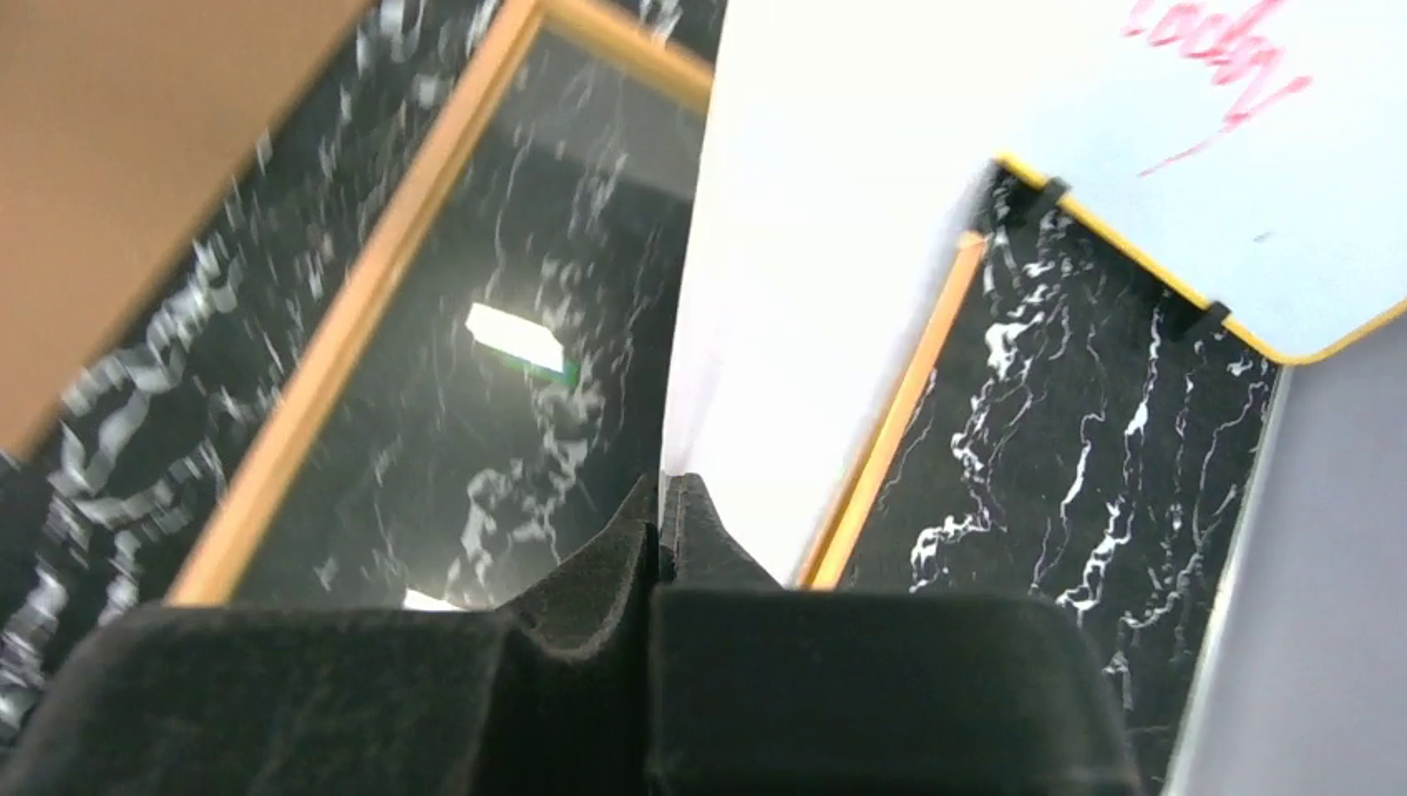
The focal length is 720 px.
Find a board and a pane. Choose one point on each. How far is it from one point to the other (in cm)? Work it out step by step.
Board: pixel (1218, 145), depth ≈ 44.7 cm
Pane: pixel (485, 446), depth ≈ 42.3 cm
Difference in the image plane ≈ 49.0 cm
Depth difference = 44.7 − 42.3 = 2.4 cm
Straight-line distance = √(difference in the image plane² + depth difference²) = √(49.0² + 2.4²) = 49.1 cm
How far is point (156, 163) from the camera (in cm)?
38.5
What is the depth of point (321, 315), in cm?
40.5
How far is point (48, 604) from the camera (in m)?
0.373
